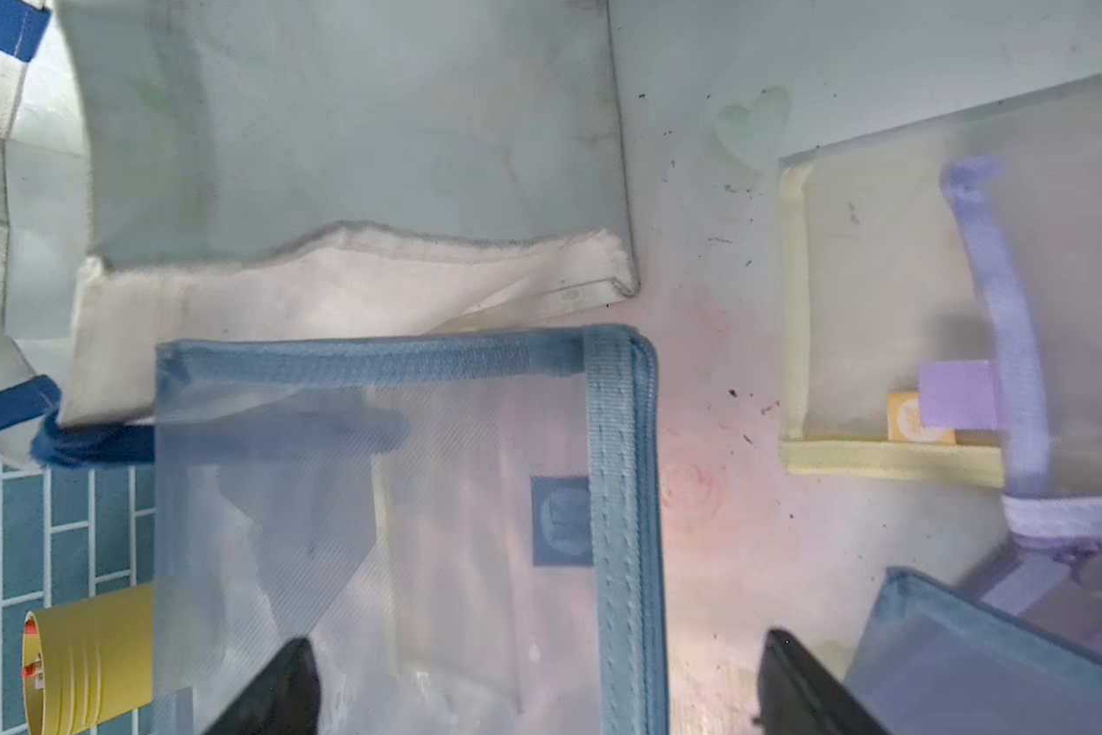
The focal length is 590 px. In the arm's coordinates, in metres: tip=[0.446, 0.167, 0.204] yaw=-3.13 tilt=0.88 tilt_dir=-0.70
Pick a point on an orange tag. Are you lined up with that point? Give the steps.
Orange tag: at (909, 420)
Spot straight below the gripper: (628, 603)
Offset right in the image ≈ 0.021 m
Offset up in the image ≈ 0.026 m
Image right, in the arm's axes = (cos(yaw), sin(yaw)) = (cos(-3.13), sin(-3.13)) = (-1.000, -0.012)
Image up, in the arm's axes = (-sin(yaw), cos(yaw)) = (0.012, -1.000)
Move = offset right * image right + offset up * image up = 0.021 * (-1.000, -0.012) + 0.026 * (0.012, -1.000) = (-0.021, -0.026) m
New position = tip + move = (0.446, 0.167) + (-0.021, -0.026) = (0.425, 0.141) m
Length of the move = sqrt((-0.021)^2 + (-0.026)^2) = 0.033 m
Lined up (within 0.02 m)? 0.033 >= 0.02, so no
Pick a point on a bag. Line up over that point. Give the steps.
Bag: at (356, 77)
Spot straight below the gripper: (628, 603)
Offset right in the image ≈ -0.114 m
Offset up in the image ≈ 0.137 m
Image right, in the arm's axes = (cos(yaw), sin(yaw)) = (cos(-3.13), sin(-3.13)) = (-1.000, -0.012)
Image up, in the arm's axes = (-sin(yaw), cos(yaw)) = (0.012, -1.000)
Move = offset right * image right + offset up * image up = -0.114 * (-1.000, -0.012) + 0.137 * (0.012, -1.000) = (0.116, -0.136) m
New position = tip + move = (0.446, 0.167) + (0.116, -0.136) = (0.562, 0.031) m
Length of the move = sqrt(0.116^2 + (-0.136)^2) = 0.179 m
Lined up to begin with (within 0.02 m)? 0.179 >= 0.02, so no
